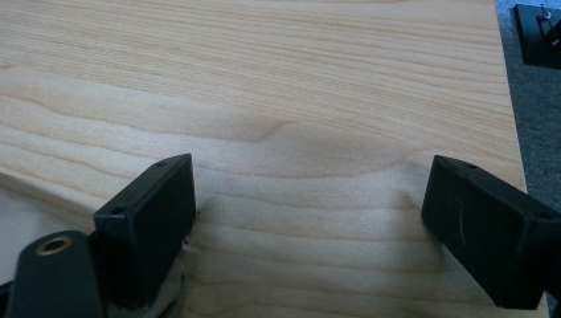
Operator: Can you tell how far the pale cloth at x=33, y=206 is from the camera?
1: 2.1 in
2: 4.1 in
Robot: 2
Operator: Can you tell how far the spot at x=123, y=28 is from the camera?
1: 2.7 in
2: 5.8 in
Robot: 2
Operator: Can you tell how far the spot at x=476, y=245 is from the camera?
1: 2.7 in
2: 4.6 in
Robot: 1
Operator: Can you tell how far the spot at x=236, y=202 is from the camera?
1: 2.4 in
2: 4.1 in
Robot: 2
Operator: Can you tell how far the spot at x=398, y=81 is from the camera?
1: 5.0 in
2: 7.1 in
Robot: 1
Operator: Can you tell how far the spot at x=80, y=151 is from the camera?
1: 4.5 in
2: 2.1 in
Robot: 1
